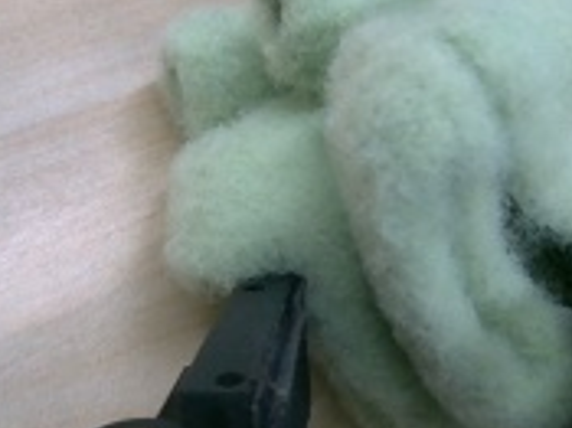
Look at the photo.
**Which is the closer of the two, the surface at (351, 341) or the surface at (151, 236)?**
surface at (351, 341)

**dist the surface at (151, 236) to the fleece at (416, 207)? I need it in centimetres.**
4.6

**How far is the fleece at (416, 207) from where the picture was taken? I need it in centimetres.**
9.2

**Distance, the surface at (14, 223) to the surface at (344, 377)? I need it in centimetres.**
5.3

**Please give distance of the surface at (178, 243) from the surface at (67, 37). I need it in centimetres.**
4.3

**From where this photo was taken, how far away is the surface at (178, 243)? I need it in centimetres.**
10.7

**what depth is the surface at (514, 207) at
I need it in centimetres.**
9.6

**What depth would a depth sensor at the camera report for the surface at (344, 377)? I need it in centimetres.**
10.7

